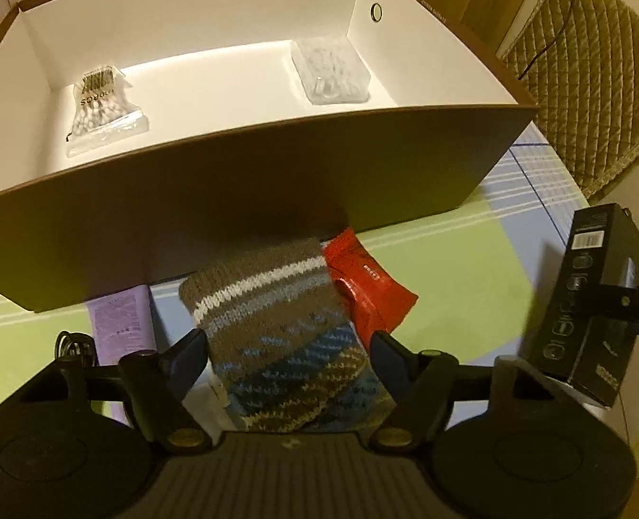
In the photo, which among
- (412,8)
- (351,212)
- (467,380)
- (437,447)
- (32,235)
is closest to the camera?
(437,447)

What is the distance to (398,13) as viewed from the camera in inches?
10.17

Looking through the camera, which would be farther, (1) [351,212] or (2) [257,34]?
(2) [257,34]

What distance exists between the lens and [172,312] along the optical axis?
205 mm

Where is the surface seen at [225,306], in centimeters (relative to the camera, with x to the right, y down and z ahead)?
(-4.2, 2.1, 15.3)

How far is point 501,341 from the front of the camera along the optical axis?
0.235m

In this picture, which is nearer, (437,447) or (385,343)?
(437,447)

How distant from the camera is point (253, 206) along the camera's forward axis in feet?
0.553

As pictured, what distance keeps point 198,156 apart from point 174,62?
10.00 inches

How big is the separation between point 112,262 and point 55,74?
0.826 feet

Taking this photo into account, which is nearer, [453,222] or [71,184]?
[71,184]

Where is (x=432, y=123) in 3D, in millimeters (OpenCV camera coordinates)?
(55, -64, 155)

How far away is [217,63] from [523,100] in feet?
0.904

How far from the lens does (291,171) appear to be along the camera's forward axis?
0.504ft

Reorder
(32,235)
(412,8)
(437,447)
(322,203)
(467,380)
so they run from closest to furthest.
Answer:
(437,447) → (467,380) → (32,235) → (322,203) → (412,8)

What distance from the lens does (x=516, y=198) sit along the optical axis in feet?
0.983

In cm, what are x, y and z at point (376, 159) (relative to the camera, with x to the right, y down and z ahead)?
(2.9, -4.9, 16.9)

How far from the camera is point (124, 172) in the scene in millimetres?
113

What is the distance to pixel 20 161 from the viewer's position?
18.8 cm

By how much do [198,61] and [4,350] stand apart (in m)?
0.311

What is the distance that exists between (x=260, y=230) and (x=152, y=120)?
6.41 inches

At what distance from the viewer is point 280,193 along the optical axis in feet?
0.549

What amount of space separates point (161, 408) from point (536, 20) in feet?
3.172
